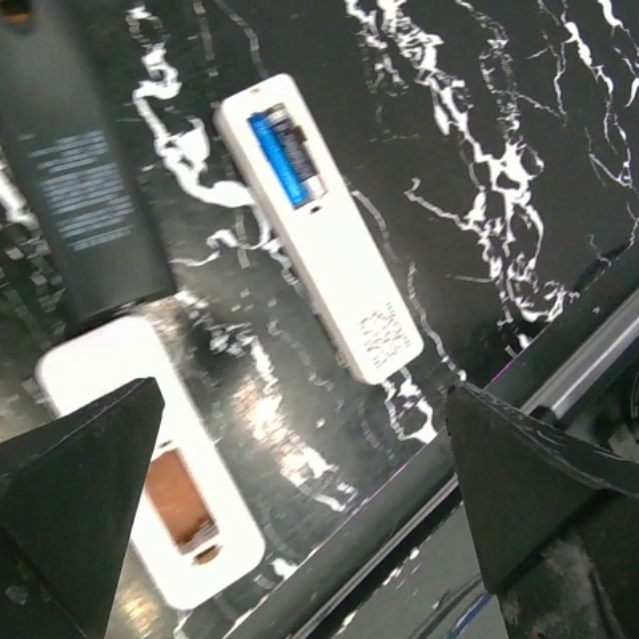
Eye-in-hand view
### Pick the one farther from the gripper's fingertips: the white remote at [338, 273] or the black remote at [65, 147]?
black remote

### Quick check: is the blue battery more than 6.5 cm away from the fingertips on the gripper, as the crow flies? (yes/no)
Yes.

